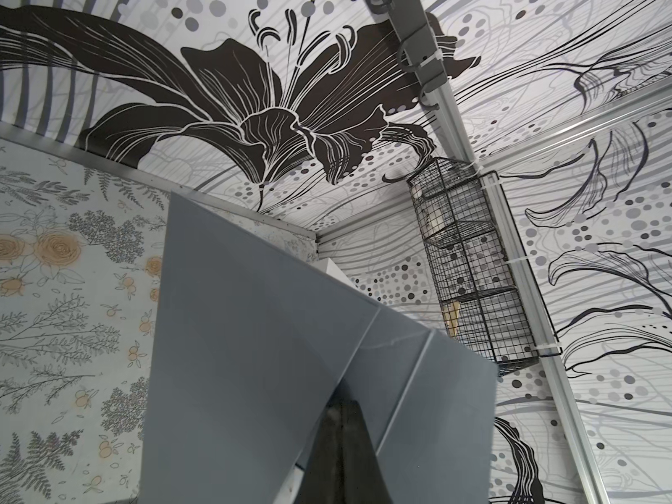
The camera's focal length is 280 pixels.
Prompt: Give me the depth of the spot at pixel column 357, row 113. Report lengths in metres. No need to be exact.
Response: 0.44 metres

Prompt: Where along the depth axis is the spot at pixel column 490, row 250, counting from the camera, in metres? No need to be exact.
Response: 0.58 metres

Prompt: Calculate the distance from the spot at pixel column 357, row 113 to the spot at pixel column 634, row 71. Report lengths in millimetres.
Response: 436 millimetres

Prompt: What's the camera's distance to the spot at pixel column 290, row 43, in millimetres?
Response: 321 millimetres

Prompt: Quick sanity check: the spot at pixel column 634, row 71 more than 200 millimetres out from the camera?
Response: yes

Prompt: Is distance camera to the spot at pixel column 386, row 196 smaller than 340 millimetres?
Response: no

